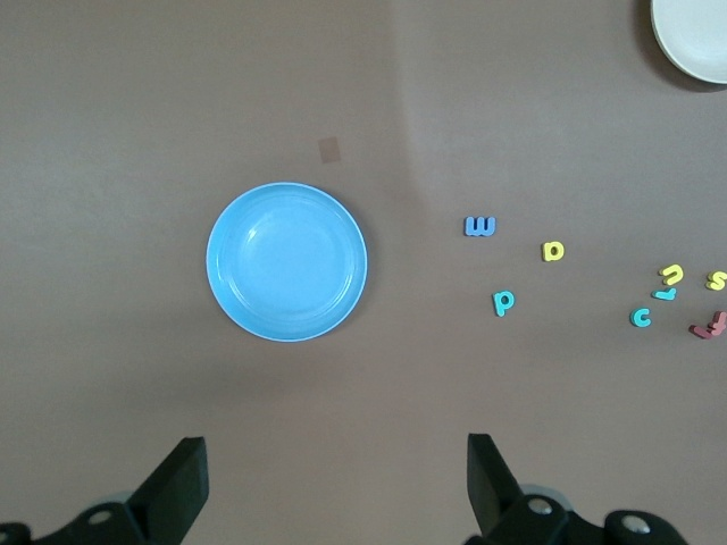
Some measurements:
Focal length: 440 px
<question>My fingers vs the blue plate located at (286, 249): how far apart, left to right, in inches? Just the number. Positive means right.</question>
<answer>-3.6</answer>
<question>Along the gripper's pointing direction, would the blue plate located at (286, 249) lie beyond a 12 in advance?</question>
<answer>yes</answer>
